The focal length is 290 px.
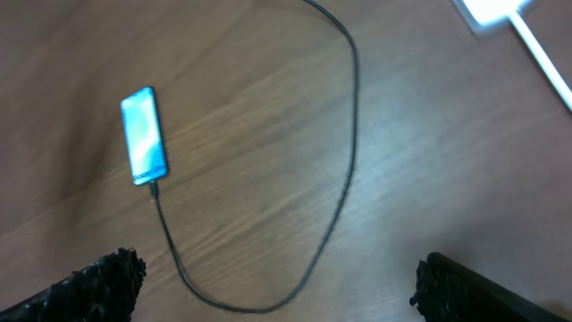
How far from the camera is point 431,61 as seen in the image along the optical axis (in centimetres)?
32.1

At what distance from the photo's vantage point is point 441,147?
1.018 ft

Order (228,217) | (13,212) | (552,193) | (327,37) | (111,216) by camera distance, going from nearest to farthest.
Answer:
(552,193) < (327,37) < (228,217) < (111,216) < (13,212)

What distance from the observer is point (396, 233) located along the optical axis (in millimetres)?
322

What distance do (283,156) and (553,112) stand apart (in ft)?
0.930

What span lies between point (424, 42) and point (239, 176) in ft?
0.931

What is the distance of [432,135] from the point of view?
1.033ft

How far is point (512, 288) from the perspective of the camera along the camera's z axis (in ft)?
0.906

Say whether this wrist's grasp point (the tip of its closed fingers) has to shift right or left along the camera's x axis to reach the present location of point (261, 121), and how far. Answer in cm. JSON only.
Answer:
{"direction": "left", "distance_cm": 3.0}

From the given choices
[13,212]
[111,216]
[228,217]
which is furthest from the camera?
[13,212]

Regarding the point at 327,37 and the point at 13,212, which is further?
the point at 13,212

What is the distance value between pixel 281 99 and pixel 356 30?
4.97 inches

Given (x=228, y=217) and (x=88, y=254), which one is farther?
(x=88, y=254)

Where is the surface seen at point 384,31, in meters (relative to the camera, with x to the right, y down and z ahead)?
(0.121, -0.153, 0.344)

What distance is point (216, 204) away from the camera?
1.385ft

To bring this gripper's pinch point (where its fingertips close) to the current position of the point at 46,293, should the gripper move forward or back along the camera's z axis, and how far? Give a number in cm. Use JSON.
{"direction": "back", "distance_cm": 3.2}

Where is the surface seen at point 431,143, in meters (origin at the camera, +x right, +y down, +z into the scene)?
(0.161, -0.018, 0.315)

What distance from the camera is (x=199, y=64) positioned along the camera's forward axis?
0.456 metres

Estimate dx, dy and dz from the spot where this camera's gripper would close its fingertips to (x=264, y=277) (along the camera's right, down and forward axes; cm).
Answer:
(-2.5, 12.1, 28.7)

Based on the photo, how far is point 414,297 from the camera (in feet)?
0.976

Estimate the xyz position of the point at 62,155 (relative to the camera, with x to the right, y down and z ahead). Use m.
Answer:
(-0.450, -0.009, 0.584)

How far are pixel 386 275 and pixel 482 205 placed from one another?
0.123 meters

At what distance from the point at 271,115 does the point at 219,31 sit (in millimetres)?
167

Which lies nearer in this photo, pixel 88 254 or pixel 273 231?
pixel 273 231

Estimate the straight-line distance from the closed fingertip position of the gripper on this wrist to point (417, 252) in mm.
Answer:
269

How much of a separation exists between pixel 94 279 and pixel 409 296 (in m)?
0.323

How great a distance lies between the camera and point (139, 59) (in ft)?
1.687
